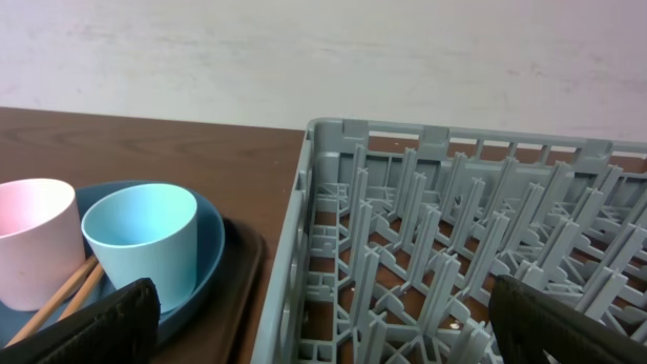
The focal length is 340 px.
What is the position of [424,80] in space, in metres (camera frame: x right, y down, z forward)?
(0.167, -0.167, 0.564)

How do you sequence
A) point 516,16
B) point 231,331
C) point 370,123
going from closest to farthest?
point 231,331, point 370,123, point 516,16

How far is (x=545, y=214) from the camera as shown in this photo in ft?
1.279

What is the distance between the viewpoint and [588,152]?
0.400 metres

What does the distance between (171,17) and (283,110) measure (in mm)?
228

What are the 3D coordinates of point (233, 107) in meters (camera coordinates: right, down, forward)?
(-0.160, -0.132, 0.604)

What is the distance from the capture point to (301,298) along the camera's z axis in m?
0.268

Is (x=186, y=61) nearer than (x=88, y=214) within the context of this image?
No

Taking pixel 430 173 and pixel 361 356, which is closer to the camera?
pixel 361 356

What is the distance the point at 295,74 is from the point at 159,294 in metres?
0.422

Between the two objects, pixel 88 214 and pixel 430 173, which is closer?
pixel 88 214

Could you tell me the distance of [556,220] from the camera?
39.6cm

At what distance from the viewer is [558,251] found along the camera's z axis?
327 millimetres

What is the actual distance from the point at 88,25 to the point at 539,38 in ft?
2.354

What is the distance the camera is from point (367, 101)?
587 mm

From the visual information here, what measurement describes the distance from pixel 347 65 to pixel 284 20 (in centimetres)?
12.1

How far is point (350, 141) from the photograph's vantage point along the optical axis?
406mm

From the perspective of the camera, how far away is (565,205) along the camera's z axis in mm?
425

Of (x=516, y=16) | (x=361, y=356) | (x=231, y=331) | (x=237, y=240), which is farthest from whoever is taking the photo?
(x=516, y=16)

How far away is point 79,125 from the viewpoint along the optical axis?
1.885ft

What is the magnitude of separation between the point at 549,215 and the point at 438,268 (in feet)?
0.788

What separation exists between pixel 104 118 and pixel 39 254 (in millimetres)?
460

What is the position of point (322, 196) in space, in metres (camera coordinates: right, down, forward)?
(-0.001, 0.017, 0.413)
